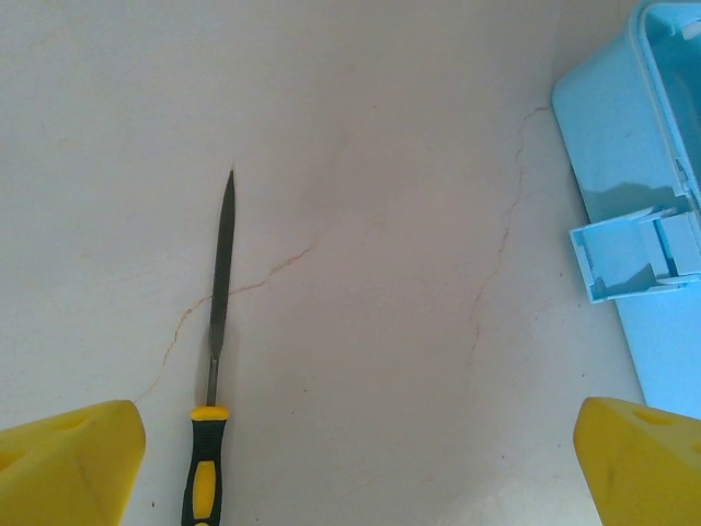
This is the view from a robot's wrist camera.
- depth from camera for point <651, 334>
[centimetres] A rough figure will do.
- 26 cm
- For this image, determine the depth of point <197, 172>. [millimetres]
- 215 mm
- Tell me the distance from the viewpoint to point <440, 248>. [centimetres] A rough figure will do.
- 25 cm
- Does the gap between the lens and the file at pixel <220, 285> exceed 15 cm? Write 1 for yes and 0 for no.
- 1
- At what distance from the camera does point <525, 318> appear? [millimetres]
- 260 mm
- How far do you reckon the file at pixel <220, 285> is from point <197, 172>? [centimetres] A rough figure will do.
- 6 cm
